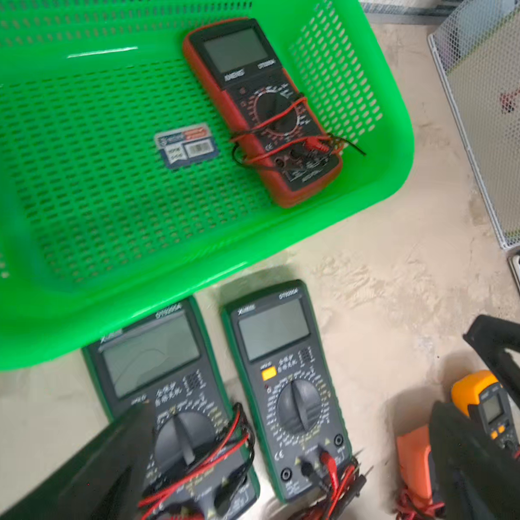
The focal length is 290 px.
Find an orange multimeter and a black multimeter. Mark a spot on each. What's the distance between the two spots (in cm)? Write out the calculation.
Orange multimeter: at (283, 139), depth ≈ 27.9 cm
Black multimeter: at (268, 322), depth ≈ 26.1 cm
Gap in the image plane ≈ 16.0 cm
Depth gap = 27.9 - 26.1 = 1.8 cm
Distance = √(gap in the image plane² + depth gap²) = √(16.0² + 1.8²) = 16.1 cm
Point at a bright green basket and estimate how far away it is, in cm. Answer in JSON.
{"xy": [52, 233], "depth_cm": 23.0}
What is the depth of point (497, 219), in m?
0.438
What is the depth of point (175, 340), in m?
0.229
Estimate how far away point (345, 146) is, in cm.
30.5
